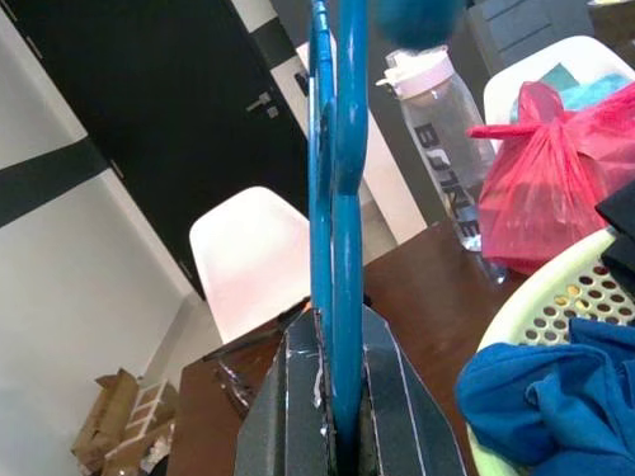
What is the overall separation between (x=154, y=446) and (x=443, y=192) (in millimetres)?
1355

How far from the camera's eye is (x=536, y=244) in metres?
0.46

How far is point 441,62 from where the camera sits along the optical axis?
20.73 inches

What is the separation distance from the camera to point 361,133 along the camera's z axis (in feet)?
0.24

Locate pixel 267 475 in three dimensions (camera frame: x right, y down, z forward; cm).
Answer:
(-0.7, 3.0, 6.5)

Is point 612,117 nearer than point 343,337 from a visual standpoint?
No

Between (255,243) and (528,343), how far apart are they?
953 mm

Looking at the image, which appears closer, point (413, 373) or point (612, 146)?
point (413, 373)

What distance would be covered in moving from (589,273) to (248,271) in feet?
3.14

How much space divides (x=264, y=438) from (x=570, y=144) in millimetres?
478

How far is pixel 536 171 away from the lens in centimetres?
48.1

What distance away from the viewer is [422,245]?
0.68 metres

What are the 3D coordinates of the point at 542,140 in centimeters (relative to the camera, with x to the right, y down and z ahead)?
(20.9, -9.1, 48.8)

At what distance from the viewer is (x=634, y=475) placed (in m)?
0.18

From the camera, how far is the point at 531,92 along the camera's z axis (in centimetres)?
52.7

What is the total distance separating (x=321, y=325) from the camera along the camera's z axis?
0.294 feet

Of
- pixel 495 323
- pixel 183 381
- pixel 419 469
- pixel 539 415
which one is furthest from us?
pixel 183 381

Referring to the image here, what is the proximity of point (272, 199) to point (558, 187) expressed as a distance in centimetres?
78.8

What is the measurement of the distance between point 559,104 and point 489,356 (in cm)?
38.1

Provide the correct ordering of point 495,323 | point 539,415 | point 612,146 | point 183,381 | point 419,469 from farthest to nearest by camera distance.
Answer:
point 183,381
point 612,146
point 495,323
point 539,415
point 419,469

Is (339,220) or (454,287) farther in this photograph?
(454,287)

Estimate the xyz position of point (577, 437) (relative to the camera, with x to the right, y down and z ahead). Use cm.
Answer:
(9.4, 7.2, 19.0)

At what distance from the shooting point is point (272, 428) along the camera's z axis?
0.230ft
